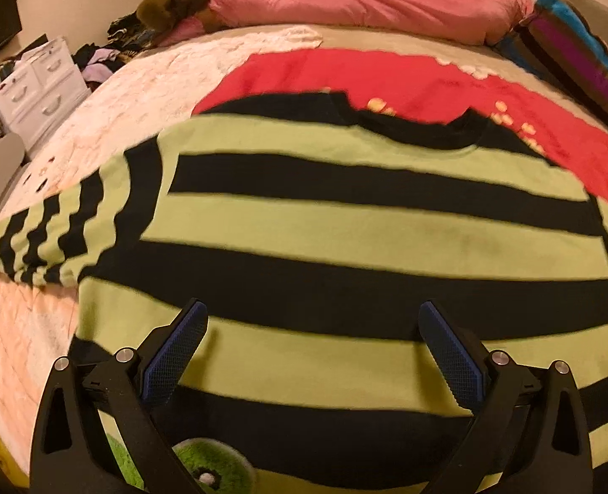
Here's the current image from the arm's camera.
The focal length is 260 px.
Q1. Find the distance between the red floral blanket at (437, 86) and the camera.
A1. Approx. 24.1 centimeters.

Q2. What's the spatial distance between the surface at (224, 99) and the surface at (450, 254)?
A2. Approx. 24.0 centimeters.

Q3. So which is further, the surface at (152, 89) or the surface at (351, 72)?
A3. The surface at (152, 89).

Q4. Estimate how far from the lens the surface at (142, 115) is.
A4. Approx. 29.2 centimeters.

